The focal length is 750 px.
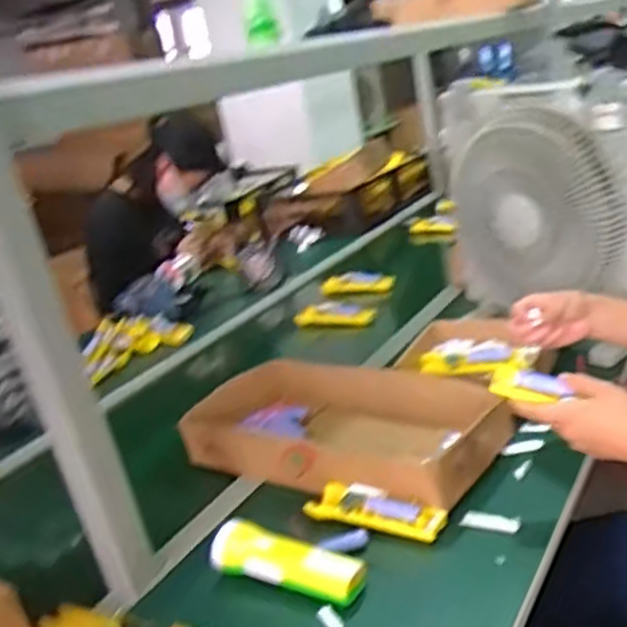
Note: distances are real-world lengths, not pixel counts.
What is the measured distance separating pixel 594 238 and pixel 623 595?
50.1 cm

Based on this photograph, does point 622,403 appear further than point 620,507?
No

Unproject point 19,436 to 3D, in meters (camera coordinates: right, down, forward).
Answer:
(-0.489, 0.209, 1.293)

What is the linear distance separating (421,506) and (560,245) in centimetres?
53.0

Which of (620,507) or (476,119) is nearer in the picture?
(620,507)

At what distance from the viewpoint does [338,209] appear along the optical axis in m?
2.274

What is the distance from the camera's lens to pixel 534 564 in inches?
29.10

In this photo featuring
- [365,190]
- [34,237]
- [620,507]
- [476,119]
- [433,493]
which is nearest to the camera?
[34,237]

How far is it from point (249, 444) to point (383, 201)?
1477mm

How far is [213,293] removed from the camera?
181.0 centimetres

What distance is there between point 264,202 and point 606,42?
1.953 m

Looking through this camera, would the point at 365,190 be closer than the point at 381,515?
No

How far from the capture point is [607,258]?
1078mm

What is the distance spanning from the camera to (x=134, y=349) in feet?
5.133

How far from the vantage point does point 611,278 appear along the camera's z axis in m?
1.087

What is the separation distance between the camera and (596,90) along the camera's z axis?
1.038 metres

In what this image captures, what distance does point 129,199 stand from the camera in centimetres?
209.8

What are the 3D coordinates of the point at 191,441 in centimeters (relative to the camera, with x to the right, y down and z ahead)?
(-16.3, 17.6, 102.5)

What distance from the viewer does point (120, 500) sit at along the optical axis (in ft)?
2.664

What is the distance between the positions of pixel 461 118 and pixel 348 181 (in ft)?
3.521

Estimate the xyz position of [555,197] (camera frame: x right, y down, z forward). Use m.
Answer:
(0.370, -0.176, 1.125)

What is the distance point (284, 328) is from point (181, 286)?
296 mm

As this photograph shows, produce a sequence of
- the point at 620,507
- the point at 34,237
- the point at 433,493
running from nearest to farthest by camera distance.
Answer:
the point at 34,237 < the point at 433,493 < the point at 620,507
